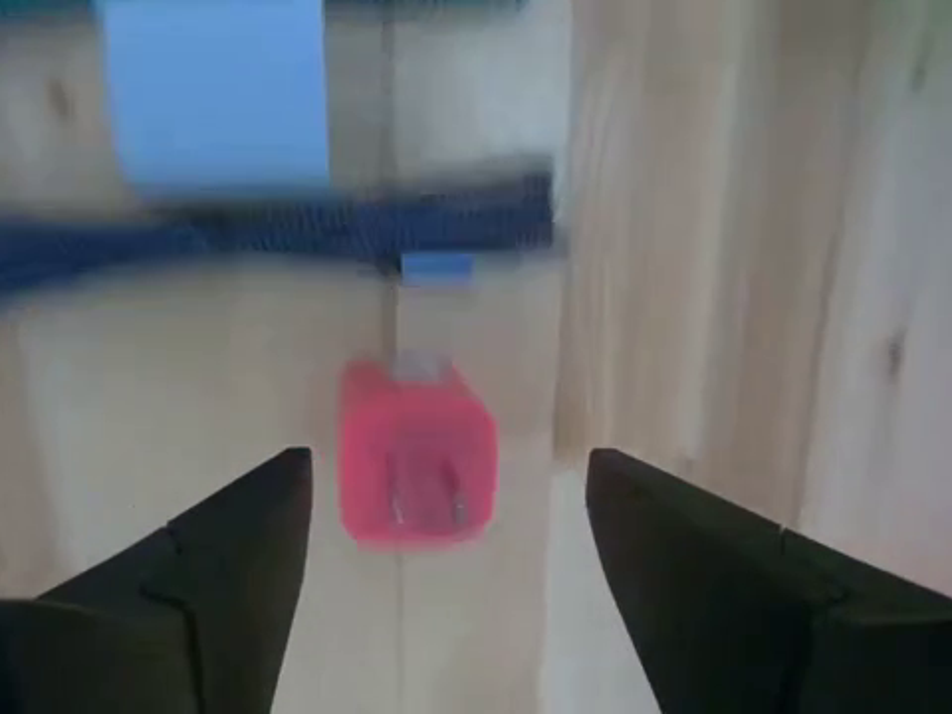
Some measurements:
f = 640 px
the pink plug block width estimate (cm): 3
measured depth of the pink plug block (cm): 14
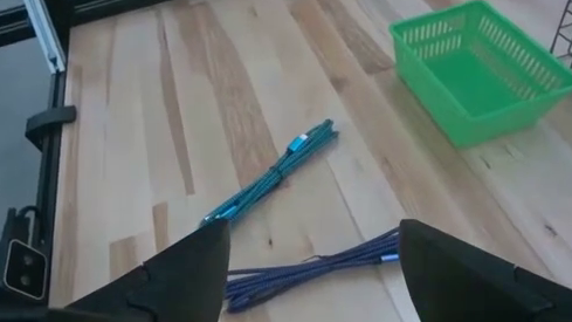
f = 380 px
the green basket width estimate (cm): 12
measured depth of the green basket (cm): 42
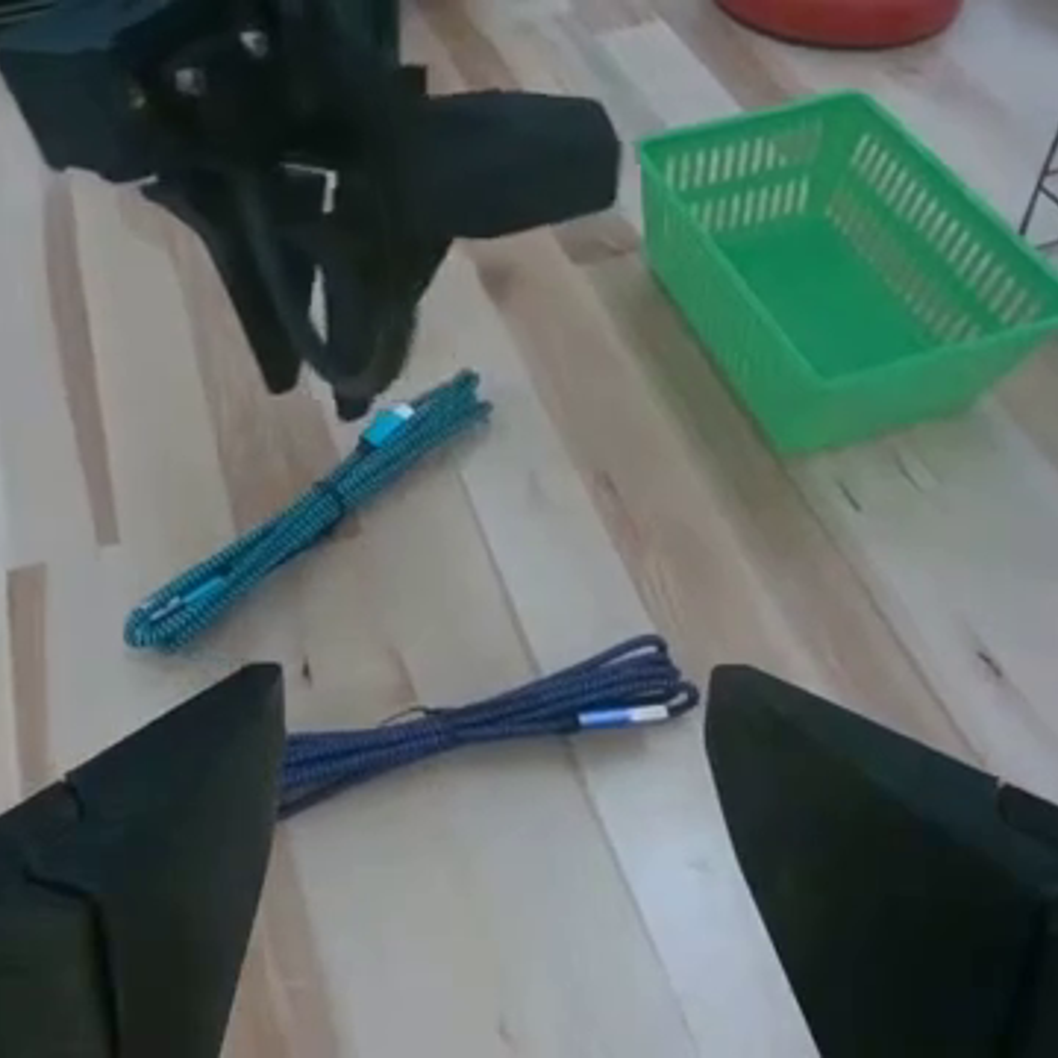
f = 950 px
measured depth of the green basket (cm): 42
